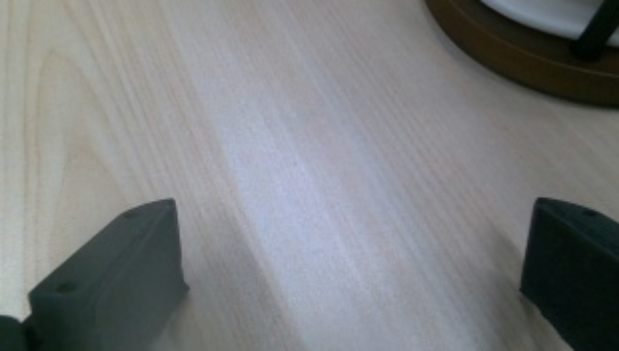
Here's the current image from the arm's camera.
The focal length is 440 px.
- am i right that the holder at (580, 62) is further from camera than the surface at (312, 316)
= Yes.
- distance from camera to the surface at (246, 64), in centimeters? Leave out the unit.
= 13.9
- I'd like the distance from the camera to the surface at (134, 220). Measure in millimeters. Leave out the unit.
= 78
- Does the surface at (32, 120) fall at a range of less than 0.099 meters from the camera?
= No.
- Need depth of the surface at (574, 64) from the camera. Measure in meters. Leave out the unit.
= 0.119
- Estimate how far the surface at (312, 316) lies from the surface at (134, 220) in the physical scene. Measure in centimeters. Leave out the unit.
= 4.5
